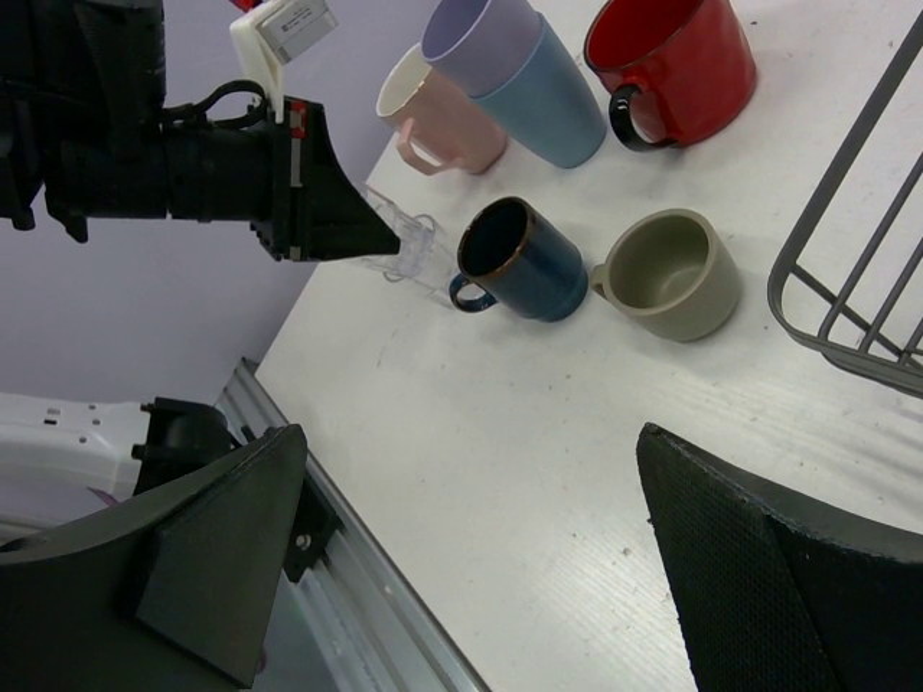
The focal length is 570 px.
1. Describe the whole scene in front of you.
A white tabletop holds a group of cups and mugs in different colours, with part of a dark wire rack at the right. A black robotic gripper on another arm reaches in from the upper left, near a clear cup. Your own dark gripper fingers show at the lower left and lower right.
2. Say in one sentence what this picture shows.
The picture shows colourful mugs and cups on a white table beside a wire rack, with a second robot gripper reaching in and your own gripper fingers in the foreground.
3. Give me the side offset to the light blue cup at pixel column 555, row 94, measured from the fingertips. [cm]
right by 6.1cm
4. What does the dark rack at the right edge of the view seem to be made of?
Metal wire, possibly coated
